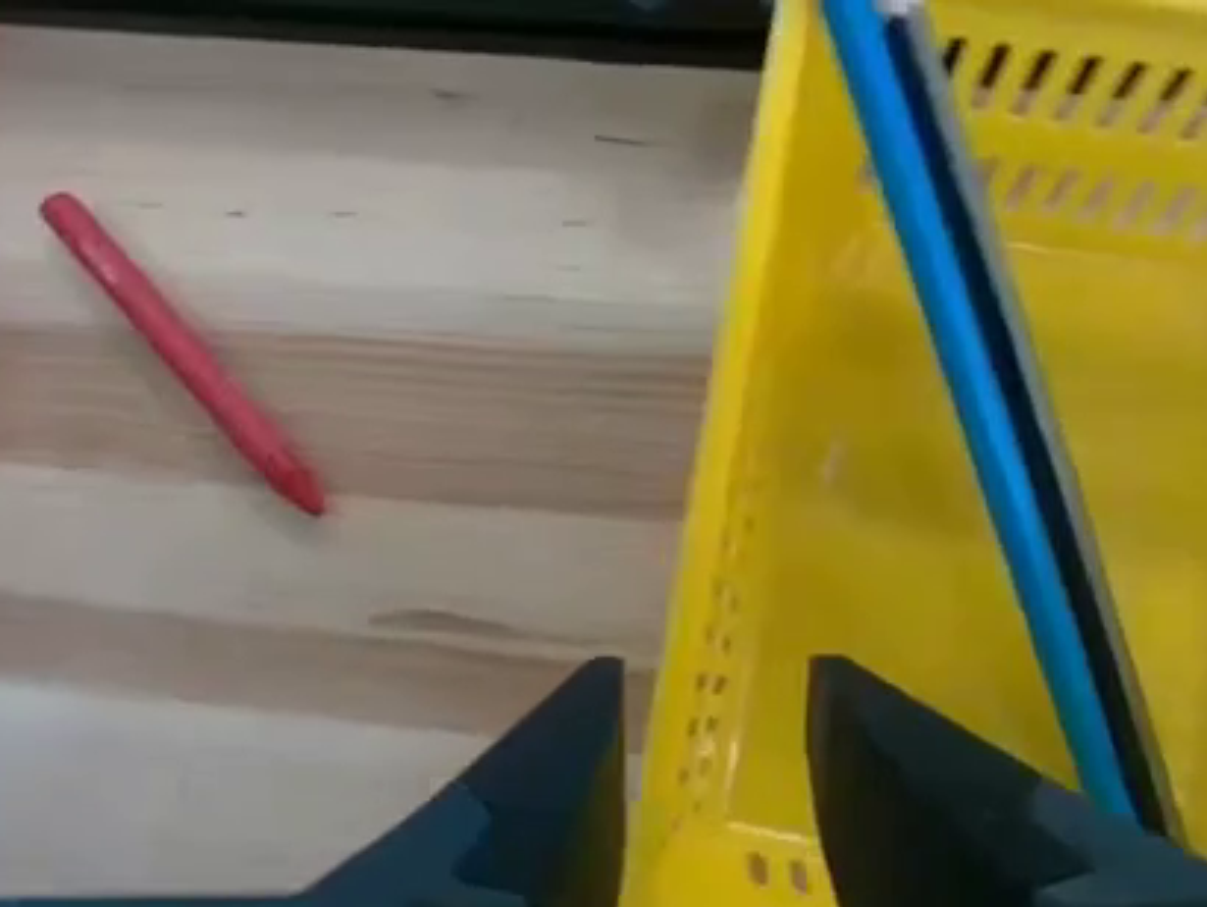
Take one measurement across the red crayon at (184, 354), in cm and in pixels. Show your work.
Real size ≈ 8.7 cm
Opposite edges: (46, 197), (322, 511)
Apparent size = √((322 - 46)² + (511 - 197)²) = 418 px
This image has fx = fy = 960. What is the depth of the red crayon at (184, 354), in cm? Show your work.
Depth = focal length · real size / apparent size = 960 · 8.7 / 418 = 20.0 cm
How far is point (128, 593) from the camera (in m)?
0.188
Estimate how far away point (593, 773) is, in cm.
7.6
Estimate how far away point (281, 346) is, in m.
0.193
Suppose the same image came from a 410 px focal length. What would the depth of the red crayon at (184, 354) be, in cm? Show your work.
Depth = focal length · real size / apparent size = 410 · 8.7 / 418 = 8.5 cm
